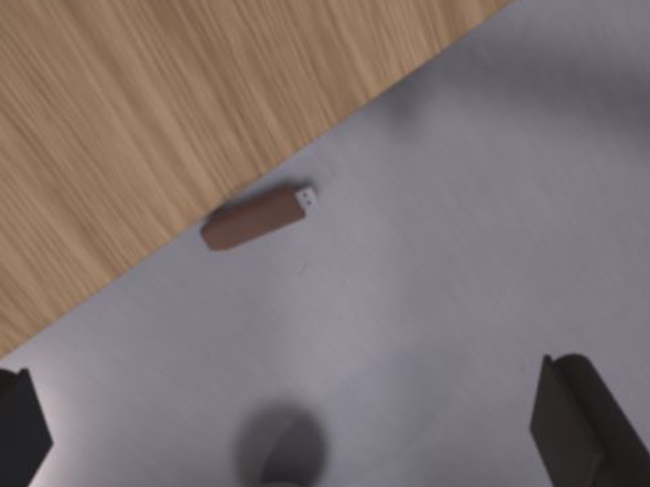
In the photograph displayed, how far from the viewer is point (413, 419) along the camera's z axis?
27.2 centimetres

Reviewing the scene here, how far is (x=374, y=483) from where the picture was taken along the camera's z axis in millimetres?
295

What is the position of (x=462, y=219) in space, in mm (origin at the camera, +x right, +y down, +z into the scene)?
(57, -10, 218)

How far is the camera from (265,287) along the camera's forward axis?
23.2cm

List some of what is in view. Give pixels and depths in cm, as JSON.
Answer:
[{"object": "plug", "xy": [257, 218], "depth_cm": 20.6}]

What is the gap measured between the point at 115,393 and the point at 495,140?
204 mm

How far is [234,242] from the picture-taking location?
0.693 feet

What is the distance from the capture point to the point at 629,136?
201 millimetres

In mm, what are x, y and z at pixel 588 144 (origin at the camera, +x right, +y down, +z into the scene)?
(104, -39, 203)

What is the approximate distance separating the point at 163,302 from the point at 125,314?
0.057 feet

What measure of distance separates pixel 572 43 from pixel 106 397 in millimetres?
249

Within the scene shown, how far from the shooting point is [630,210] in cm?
21.7

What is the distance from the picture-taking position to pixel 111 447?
27.5 cm

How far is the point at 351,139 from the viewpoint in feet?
0.66
